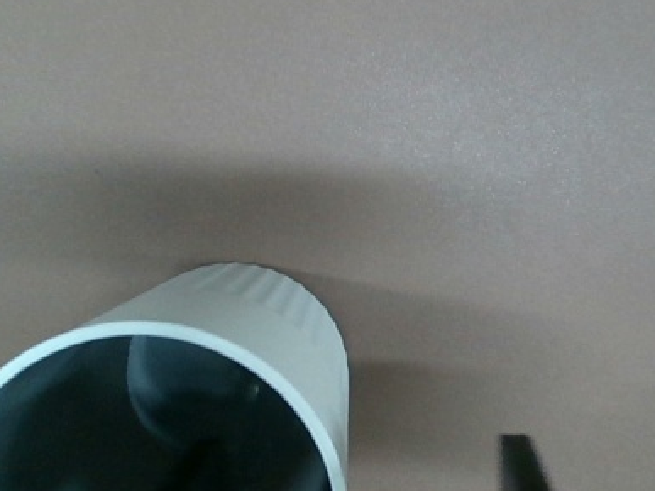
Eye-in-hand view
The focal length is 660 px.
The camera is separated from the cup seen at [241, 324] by 0.15 meters.
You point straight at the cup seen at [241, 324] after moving 0.03 meters left and 0.04 meters up.
